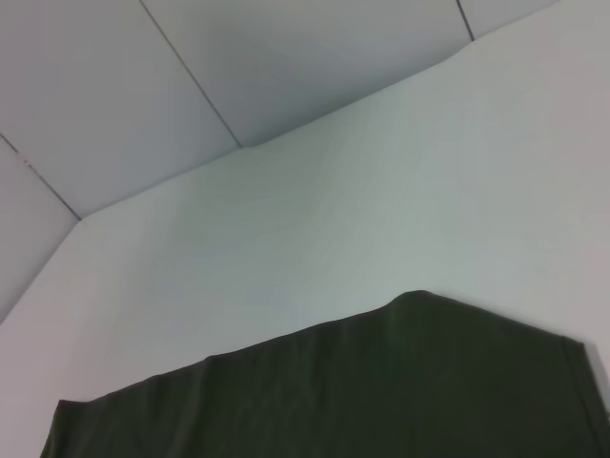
- the pale wall panels @ (238, 67) depth value: 85.5 cm.
- range to the point at (259, 327): 54.4 cm.
- estimated depth of the point at (195, 365): 55.2 cm.
- the pale wall panels @ (238, 67)–the point at (200, 426) distance: 54.9 cm.
